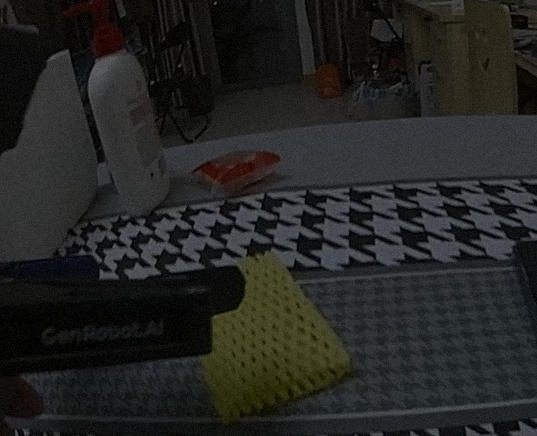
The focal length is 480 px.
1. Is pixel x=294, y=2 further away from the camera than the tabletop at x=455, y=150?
Yes
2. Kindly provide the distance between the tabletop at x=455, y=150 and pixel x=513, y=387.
291mm
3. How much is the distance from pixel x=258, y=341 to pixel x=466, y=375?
104mm
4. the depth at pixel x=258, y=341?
238mm
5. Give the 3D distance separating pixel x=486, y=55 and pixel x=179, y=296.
1109mm
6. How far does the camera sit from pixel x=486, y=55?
1020mm
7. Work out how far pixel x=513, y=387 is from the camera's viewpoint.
190mm
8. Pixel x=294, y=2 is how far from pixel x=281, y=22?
204mm
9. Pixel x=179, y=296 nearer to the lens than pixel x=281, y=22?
Yes
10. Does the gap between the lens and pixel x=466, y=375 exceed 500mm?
No
